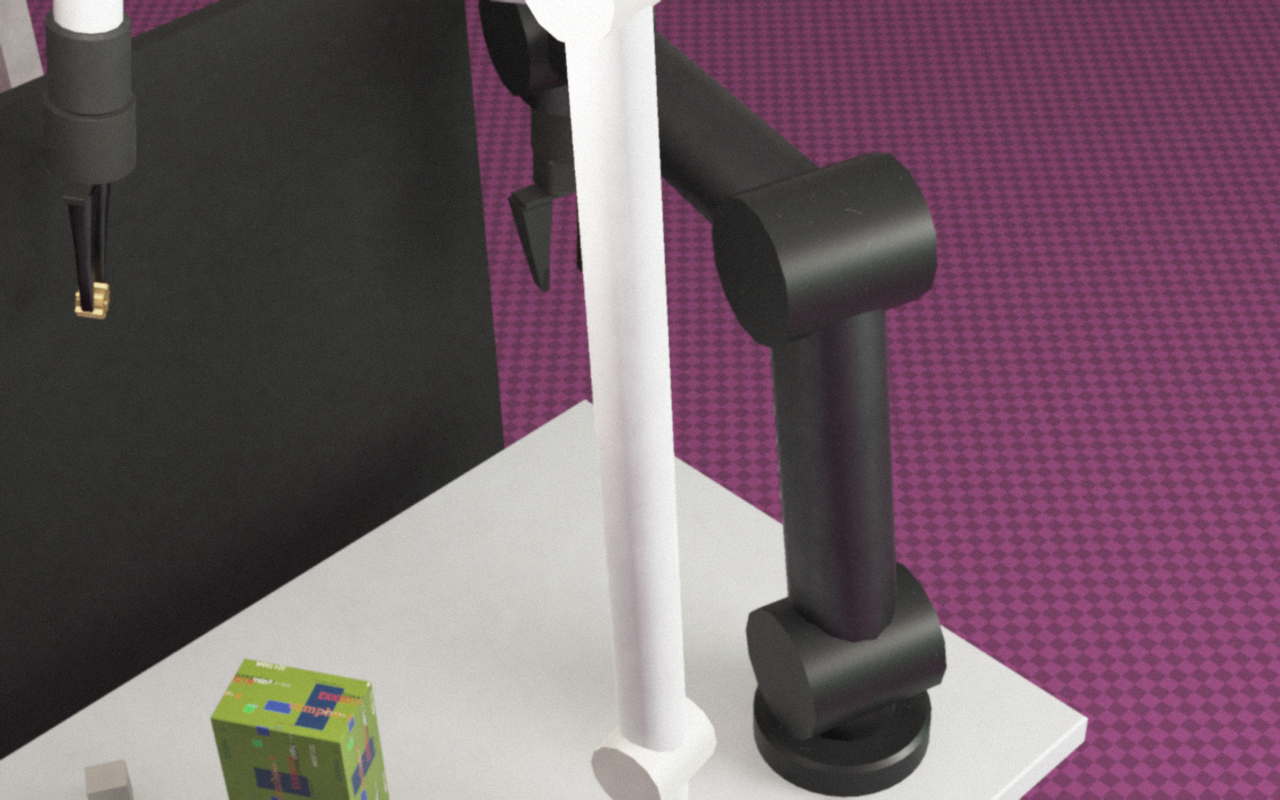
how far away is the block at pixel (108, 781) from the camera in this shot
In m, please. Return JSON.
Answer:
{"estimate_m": 1.57}
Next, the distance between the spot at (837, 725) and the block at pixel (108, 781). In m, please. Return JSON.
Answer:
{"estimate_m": 0.55}
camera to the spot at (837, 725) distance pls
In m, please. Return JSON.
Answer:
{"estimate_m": 1.54}
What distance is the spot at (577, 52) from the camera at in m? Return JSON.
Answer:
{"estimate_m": 1.10}
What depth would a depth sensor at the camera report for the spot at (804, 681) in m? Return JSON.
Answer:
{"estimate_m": 1.52}
